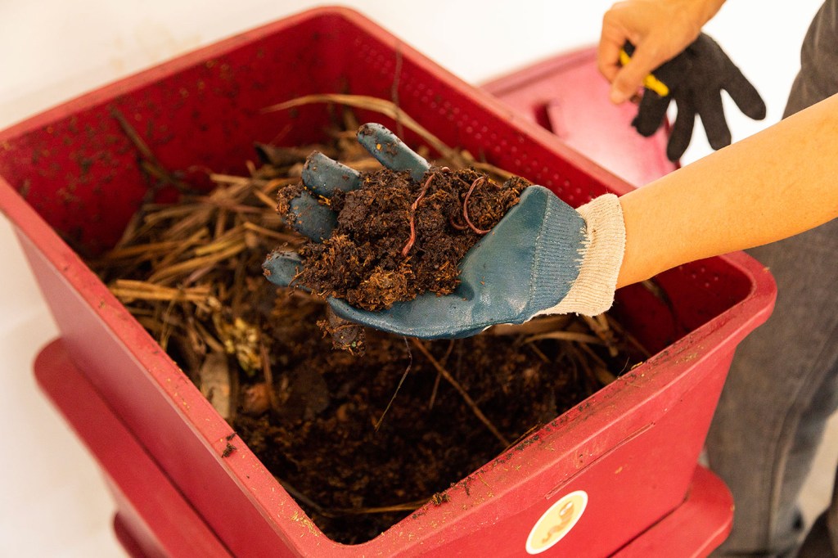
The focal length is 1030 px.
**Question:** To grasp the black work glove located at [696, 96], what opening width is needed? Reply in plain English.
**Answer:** The estimated width of the black work glove located at [696, 96] is 0.096 m.

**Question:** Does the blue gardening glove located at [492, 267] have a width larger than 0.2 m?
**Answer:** No.

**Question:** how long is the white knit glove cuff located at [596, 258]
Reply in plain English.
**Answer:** Tip to tip, the white knit glove cuff located at [596, 258] measures about 0.082 m.

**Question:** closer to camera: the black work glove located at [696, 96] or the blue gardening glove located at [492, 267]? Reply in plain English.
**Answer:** Depth-wise, of the black work glove located at [696, 96] and the blue gardening glove located at [492, 267], the nearer is the blue gardening glove.

